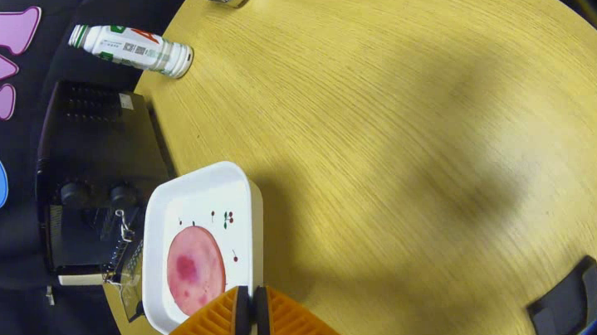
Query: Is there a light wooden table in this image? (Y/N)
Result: Y.
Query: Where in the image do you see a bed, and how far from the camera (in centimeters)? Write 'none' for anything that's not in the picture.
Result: none
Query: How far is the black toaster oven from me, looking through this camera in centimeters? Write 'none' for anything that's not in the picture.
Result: 25.8 centimetres.
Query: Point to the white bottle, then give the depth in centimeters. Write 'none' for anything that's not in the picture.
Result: 131,48, 29.2 centimetres
